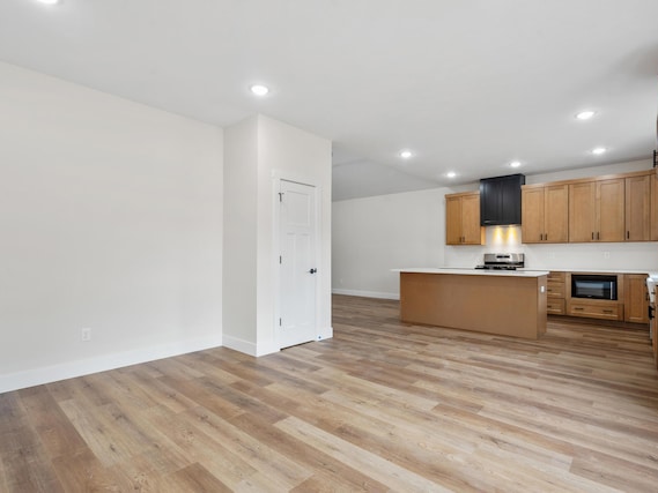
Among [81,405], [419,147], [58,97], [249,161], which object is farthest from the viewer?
[419,147]

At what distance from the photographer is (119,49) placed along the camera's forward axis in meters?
2.77

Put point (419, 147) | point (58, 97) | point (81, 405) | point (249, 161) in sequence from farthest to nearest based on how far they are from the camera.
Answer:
point (419, 147) > point (249, 161) > point (58, 97) > point (81, 405)

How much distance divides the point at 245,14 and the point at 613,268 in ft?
22.9

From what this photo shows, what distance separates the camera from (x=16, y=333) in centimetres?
302

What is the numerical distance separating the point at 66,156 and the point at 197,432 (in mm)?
2776

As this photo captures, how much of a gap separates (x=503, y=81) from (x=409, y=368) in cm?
288

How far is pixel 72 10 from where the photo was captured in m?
2.34

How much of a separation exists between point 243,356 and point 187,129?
8.93ft

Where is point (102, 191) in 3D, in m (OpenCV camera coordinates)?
(-2.24, -0.55, 3.51)

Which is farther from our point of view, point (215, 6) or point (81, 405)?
point (81, 405)

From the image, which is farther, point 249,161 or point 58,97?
point 249,161

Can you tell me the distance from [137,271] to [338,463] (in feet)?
9.49

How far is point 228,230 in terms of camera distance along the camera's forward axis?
4.41 m

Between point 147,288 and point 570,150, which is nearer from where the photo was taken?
point 147,288

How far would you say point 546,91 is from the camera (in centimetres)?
339

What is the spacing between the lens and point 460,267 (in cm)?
778

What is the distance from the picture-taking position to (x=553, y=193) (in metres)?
6.34

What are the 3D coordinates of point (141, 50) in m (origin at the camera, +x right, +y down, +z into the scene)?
(-1.47, -1.54, 2.78)

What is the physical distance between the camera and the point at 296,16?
7.76 feet

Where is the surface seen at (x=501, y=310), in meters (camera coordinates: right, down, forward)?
(2.44, 0.90, 4.95)

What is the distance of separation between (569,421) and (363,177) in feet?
21.8

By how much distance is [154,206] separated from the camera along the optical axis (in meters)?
3.87
